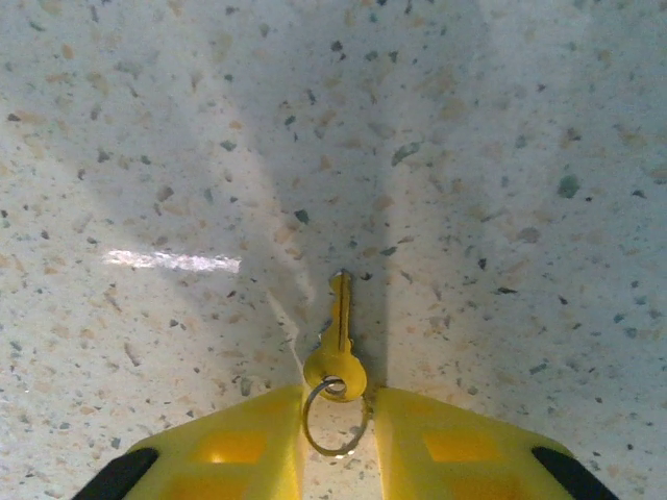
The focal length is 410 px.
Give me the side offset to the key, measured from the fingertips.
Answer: 0.2 cm to the left.
